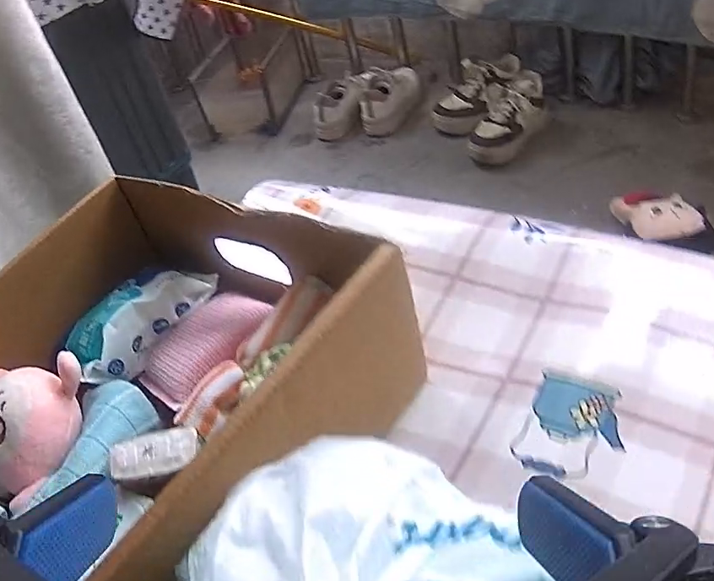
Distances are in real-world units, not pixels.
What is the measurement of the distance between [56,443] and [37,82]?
674mm

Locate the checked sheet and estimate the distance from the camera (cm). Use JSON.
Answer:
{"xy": [686, 361], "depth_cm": 41.7}

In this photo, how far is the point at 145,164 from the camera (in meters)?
1.31

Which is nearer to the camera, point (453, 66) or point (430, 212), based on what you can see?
point (430, 212)

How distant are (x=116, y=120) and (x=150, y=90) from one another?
12.3 cm

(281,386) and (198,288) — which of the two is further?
(198,288)

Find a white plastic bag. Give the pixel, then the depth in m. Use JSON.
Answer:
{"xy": [340, 555], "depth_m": 0.225}

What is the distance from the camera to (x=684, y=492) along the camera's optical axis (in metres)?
0.35

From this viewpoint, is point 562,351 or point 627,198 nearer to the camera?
point 562,351

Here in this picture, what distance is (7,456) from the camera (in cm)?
38.2

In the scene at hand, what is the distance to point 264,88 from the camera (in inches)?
66.05

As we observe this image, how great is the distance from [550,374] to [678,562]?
14.85 inches

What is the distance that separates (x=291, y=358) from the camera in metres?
0.31

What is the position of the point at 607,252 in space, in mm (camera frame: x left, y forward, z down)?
(-214, 510, -35)

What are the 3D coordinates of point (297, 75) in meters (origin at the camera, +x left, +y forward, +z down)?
(0.167, 1.785, -0.636)

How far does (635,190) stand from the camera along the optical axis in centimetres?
124.3

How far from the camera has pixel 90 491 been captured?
10.9 cm

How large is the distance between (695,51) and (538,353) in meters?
1.28

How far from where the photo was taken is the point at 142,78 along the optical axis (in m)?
1.24
